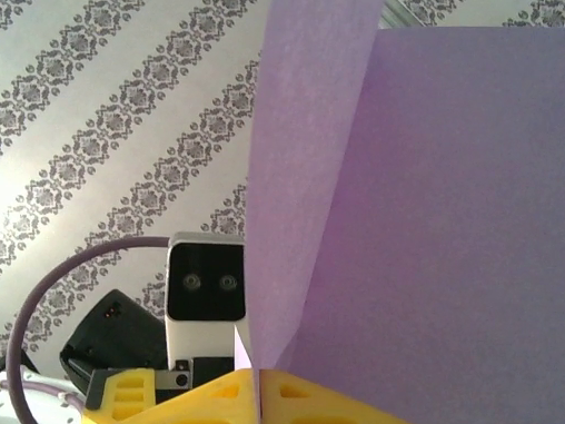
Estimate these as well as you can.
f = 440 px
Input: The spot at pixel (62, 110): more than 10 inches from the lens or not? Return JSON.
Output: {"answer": true}
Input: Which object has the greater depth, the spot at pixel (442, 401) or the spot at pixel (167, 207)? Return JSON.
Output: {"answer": "spot at pixel (167, 207)"}
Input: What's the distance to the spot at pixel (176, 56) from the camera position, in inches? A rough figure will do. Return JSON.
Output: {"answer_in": 30}
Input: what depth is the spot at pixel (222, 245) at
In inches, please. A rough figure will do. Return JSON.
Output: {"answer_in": 9}
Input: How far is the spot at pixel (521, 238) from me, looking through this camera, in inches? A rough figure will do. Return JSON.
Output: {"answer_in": 7}
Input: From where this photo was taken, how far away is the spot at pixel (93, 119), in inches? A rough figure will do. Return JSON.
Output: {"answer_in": 30}
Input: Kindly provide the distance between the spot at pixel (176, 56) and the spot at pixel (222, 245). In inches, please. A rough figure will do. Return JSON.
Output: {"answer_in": 25}
